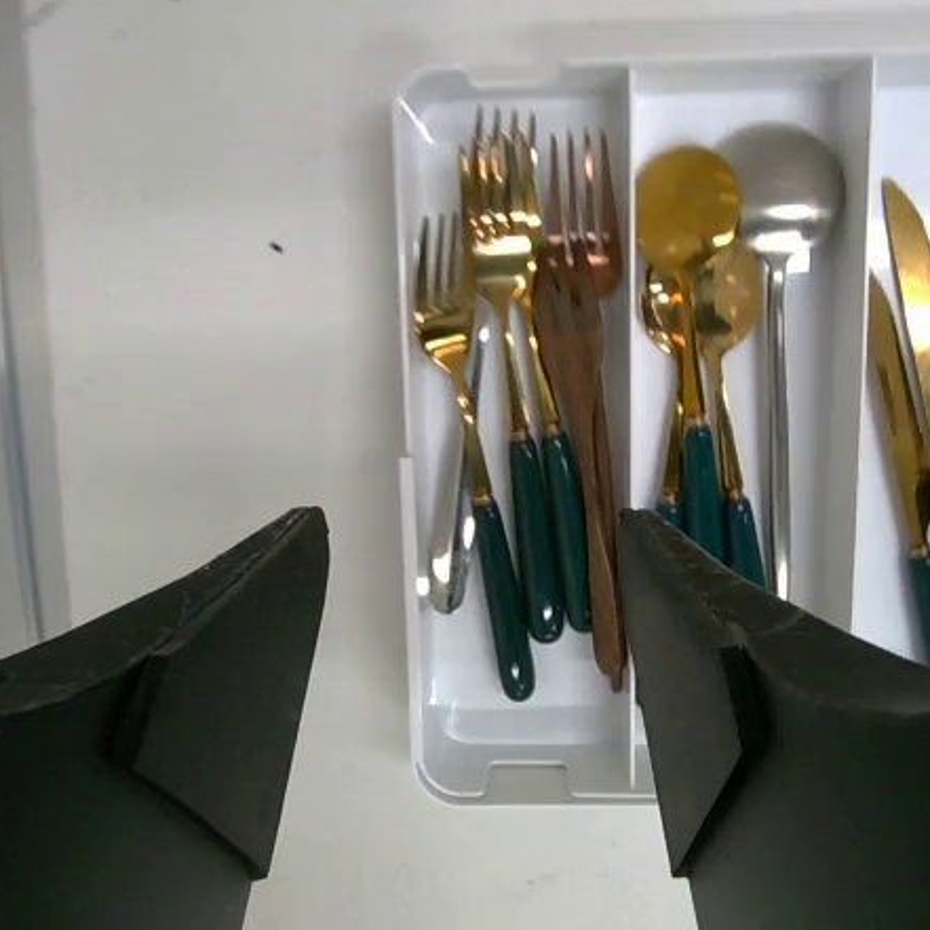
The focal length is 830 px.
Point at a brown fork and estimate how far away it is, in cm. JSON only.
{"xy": [566, 287], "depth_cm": 30.9}
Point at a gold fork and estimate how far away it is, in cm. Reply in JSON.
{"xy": [443, 277], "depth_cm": 30.7}
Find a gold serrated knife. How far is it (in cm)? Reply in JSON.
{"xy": [912, 256], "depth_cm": 30.6}
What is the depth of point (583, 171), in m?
0.30
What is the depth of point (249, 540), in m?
0.13
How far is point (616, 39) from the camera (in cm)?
30.6
